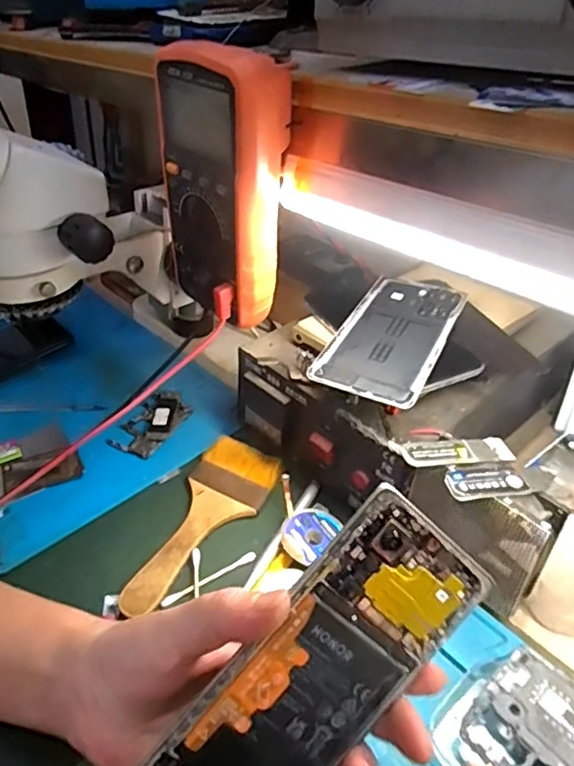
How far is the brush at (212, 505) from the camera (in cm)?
41.5
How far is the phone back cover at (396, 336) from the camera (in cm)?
42.6
